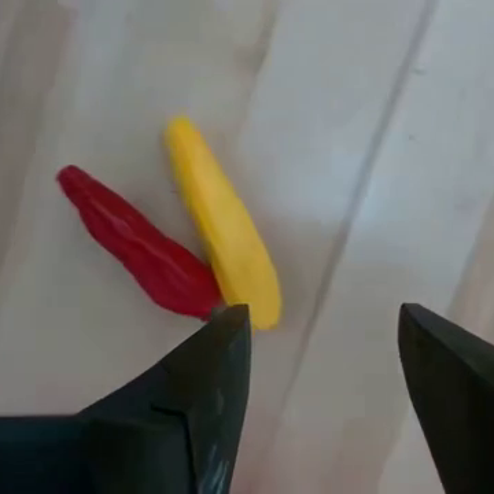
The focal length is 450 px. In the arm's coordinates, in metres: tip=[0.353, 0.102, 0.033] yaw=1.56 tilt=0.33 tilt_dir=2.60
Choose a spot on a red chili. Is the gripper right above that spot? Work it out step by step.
Red chili: pixel (135, 254)
Where the gripper would land: (298, 301)
Error right in the picture: about -0.049 m
Error up in the picture: about 0.016 m
Picture right, in the arm's axes = (cos(yaw), sin(yaw)) = (cos(1.56), sin(1.56)) = (0.011, 1.000)
Picture up, in the arm's axes = (-sin(yaw), cos(yaw)) = (-1.000, 0.011)
Move = error right * picture right + error up * picture up = -0.049 * (0.011, 1.000) + 0.016 * (-1.000, 0.011) = (-0.017, -0.049) m
Goal = tip + move = (0.353, 0.102) + (-0.017, -0.049) = (0.336, 0.053) m
Distance to move = sqrt((-0.017)^2 + (-0.049)^2) = 0.052 m
Lined up (within 0.02 m)? 0.052 >= 0.02, so no
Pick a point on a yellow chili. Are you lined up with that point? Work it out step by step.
Yellow chili: pixel (222, 225)
Where the gripper would land: (298, 301)
Error right in the picture: about -0.024 m
Error up in the picture: about 0.025 m
Picture right, in the arm's axes = (cos(yaw), sin(yaw)) = (cos(1.56), sin(1.56)) = (0.011, 1.000)
Picture up, in the arm's axes = (-sin(yaw), cos(yaw)) = (-1.000, 0.011)
Move = error right * picture right + error up * picture up = -0.024 * (0.011, 1.000) + 0.025 * (-1.000, 0.011) = (-0.025, -0.024) m
Goal = tip + move = (0.353, 0.102) + (-0.025, -0.024) = (0.328, 0.078) m
Distance to move = sqrt((-0.025)^2 + (-0.024)^2) = 0.035 m
Lined up (within 0.02 m)? 0.035 >= 0.02, so no
